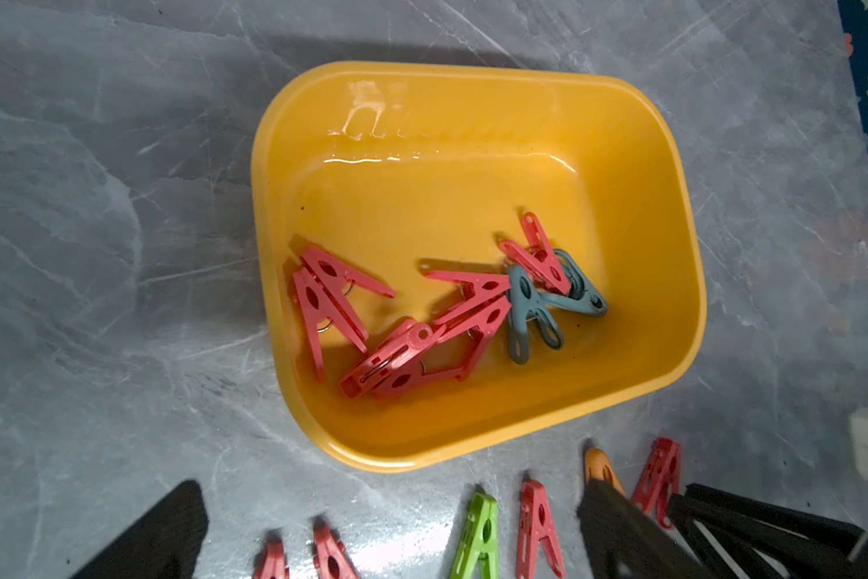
Operator: With the red clothespin at x=339, y=578 as reference, answer right or left: where is the green clothespin at x=478, y=549 in the image? Answer in JSON.
Robot: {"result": "right"}
Operator: Would the fingertips overshoot the green clothespin at x=478, y=549 if the gripper advanced 100 millimetres? Answer in JSON.
Robot: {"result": true}
